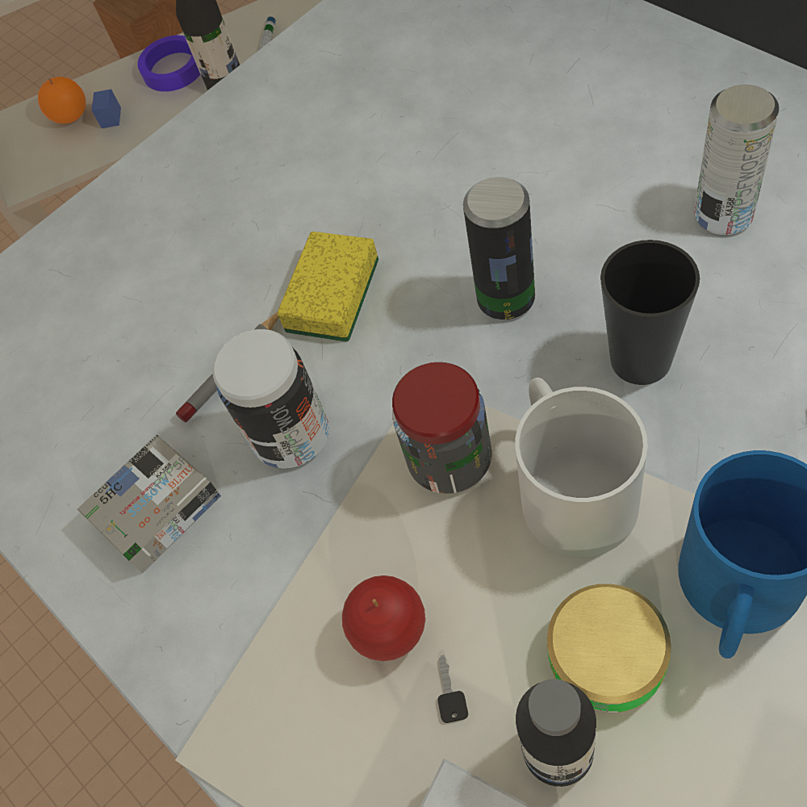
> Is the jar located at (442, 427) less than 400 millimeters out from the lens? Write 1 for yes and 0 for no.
0
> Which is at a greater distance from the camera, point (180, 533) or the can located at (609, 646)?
The more distant is point (180, 533).
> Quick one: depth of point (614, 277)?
It's about 756 millimeters away.
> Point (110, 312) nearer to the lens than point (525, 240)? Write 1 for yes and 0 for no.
0
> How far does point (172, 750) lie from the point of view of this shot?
About 712 millimeters from the camera.
